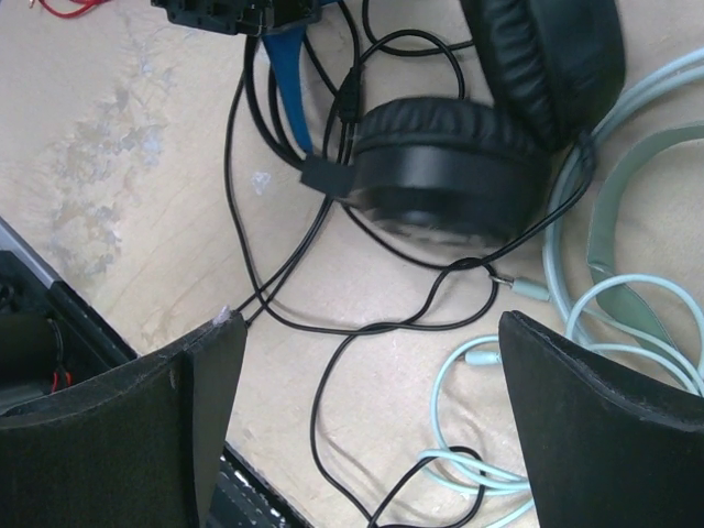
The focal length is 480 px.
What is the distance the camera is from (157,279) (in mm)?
392

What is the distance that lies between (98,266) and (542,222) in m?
0.361

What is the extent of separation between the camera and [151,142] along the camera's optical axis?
1.291ft

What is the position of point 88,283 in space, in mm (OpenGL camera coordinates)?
(-228, -17, -423)

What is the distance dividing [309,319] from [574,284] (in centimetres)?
17.5

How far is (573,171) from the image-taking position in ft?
0.858

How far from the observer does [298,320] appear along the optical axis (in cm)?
34.2

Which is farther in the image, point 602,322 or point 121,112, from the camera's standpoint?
point 121,112

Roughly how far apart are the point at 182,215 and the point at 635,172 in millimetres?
316

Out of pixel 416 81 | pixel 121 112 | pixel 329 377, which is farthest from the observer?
pixel 121 112

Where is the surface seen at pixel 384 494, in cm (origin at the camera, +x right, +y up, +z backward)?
(2.2, -15.5, -31.7)

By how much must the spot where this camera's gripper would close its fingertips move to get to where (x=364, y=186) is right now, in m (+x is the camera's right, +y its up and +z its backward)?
(0.000, 0.053, -0.068)

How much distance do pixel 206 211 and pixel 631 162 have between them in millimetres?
290

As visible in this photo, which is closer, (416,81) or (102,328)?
(416,81)

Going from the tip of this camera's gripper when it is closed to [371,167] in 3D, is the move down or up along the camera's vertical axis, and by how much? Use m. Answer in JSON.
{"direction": "up", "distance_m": 0.061}

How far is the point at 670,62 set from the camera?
0.760 feet

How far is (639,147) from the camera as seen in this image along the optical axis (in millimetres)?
248

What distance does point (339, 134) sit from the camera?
1.072ft

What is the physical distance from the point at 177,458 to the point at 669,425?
9.1 centimetres

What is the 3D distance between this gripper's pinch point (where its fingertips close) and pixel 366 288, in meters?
0.171

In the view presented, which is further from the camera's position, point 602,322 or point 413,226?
point 602,322

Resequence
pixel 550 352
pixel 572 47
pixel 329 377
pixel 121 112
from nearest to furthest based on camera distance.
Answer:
pixel 550 352, pixel 572 47, pixel 329 377, pixel 121 112

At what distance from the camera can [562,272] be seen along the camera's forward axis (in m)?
0.268

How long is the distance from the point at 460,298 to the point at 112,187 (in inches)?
11.95

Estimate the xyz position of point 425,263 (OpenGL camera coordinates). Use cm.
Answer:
(4.7, 0.0, -30.4)

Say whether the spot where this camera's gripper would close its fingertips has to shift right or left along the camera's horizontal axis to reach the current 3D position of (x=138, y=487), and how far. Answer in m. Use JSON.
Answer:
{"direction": "left", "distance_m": 0.044}

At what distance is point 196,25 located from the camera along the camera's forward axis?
0.866ft
